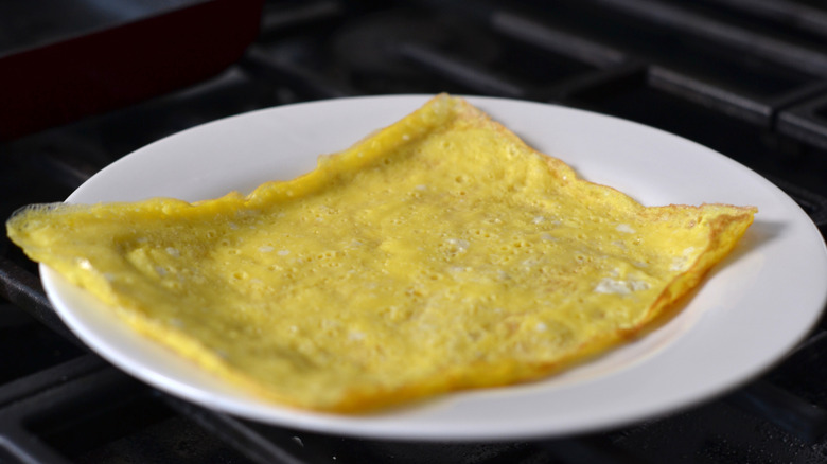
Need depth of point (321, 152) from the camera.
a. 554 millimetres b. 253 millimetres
a
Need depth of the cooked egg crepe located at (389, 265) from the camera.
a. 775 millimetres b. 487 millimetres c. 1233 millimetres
b
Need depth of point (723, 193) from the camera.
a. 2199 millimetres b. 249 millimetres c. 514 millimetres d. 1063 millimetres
c
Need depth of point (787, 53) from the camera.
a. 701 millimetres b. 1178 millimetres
a
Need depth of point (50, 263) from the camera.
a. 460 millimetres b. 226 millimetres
a
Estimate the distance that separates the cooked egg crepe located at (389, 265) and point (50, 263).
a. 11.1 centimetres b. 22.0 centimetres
a
